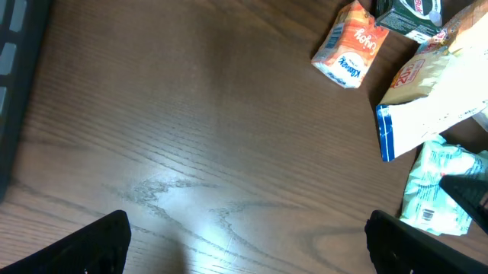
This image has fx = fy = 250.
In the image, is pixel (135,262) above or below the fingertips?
In the image, pixel (135,262) is below the fingertips.
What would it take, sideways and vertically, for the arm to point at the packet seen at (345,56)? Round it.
Go 4 inches right and 1 inch up.
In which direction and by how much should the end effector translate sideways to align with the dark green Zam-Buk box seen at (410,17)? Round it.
Estimate: 6 inches right.
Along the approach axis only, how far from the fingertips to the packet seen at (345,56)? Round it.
Roughly 7 inches ahead of the tips.
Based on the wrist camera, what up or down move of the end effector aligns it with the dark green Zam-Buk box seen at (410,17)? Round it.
I'd say 3 inches up.
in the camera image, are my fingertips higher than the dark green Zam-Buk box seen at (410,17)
No.
